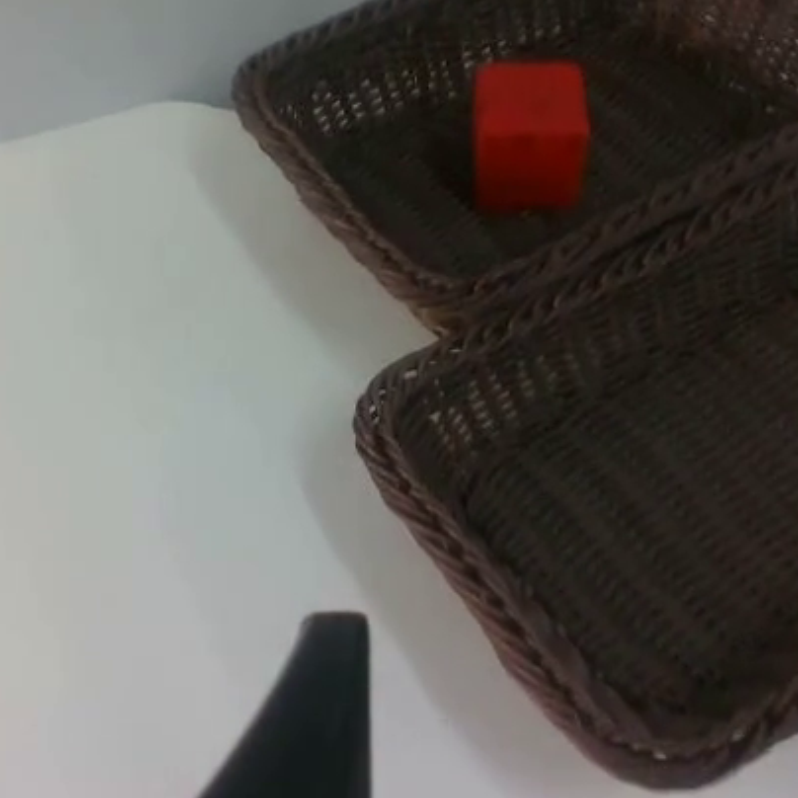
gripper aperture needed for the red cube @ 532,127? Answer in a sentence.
It measures about 0.051 m.
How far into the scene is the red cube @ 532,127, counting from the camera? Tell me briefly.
Looks like 0.551 m.
